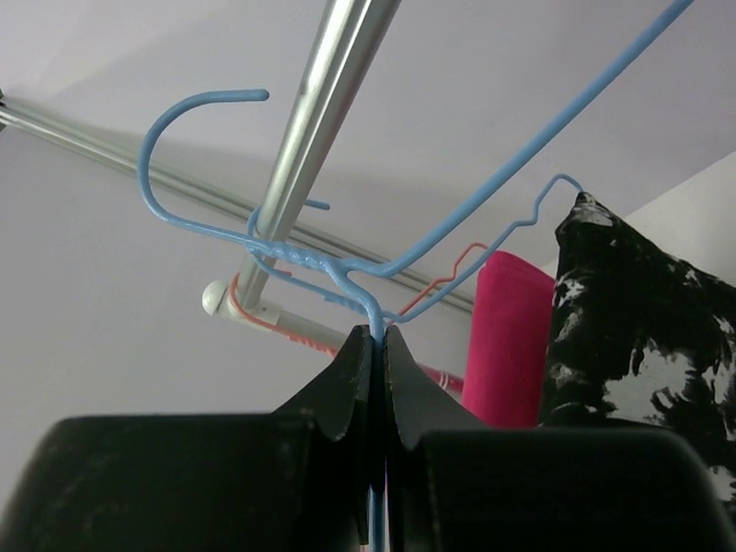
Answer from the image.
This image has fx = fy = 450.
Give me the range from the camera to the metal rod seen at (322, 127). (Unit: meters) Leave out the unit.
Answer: 0.169
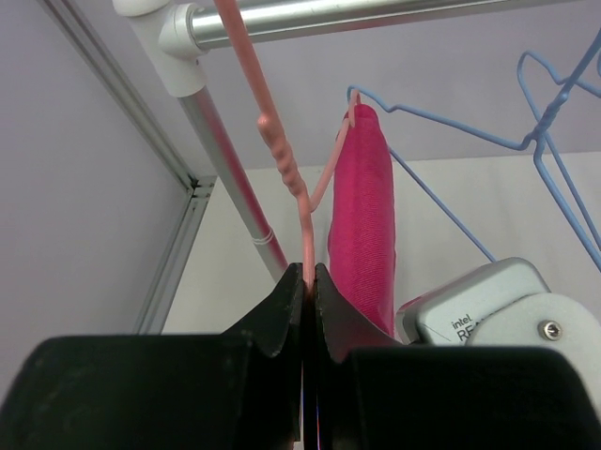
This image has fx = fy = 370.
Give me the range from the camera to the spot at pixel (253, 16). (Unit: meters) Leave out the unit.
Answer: 0.175
